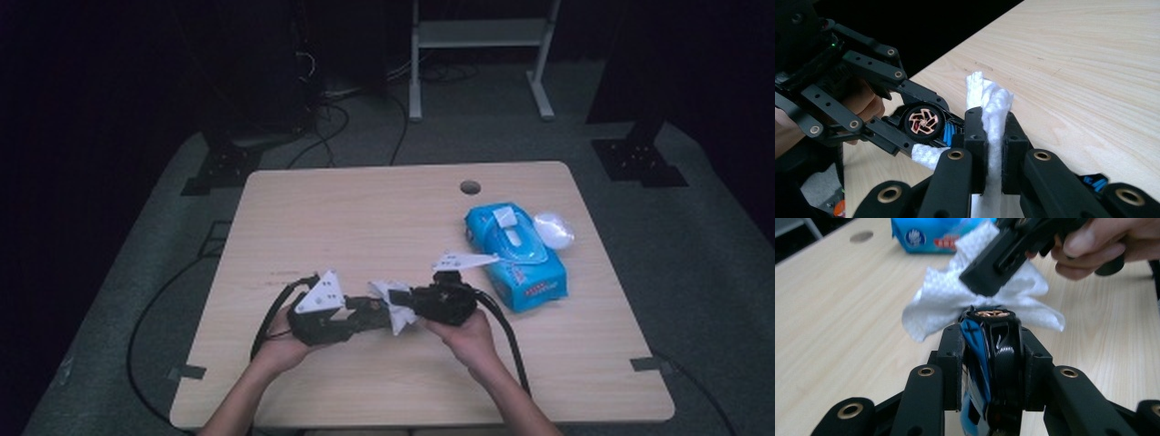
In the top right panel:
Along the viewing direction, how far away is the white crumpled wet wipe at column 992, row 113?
0.090 metres.
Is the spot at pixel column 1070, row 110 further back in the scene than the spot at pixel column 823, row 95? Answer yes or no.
Yes.
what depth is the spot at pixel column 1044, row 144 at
0.202 metres.
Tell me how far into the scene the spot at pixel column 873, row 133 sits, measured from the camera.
0.129 metres.
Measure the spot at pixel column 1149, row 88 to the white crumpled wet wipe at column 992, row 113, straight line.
0.207 metres.
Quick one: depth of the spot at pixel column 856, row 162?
0.306 metres.
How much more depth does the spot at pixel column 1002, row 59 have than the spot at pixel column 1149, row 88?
0.152 metres.
